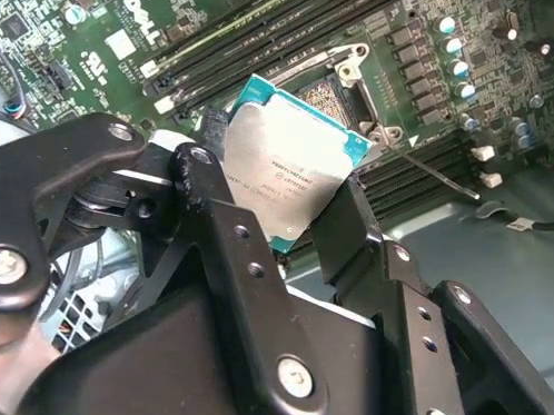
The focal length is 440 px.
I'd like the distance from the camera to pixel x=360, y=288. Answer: Somewhere near 11.7 centimetres.
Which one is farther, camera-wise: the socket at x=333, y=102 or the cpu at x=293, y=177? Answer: The socket is deeper.
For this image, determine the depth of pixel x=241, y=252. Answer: 8.1 centimetres from the camera.
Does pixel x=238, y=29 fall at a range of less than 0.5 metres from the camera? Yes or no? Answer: Yes.
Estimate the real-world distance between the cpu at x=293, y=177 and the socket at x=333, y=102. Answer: roughly 12.9 centimetres
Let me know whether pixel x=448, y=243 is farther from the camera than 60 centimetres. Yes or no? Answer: No.
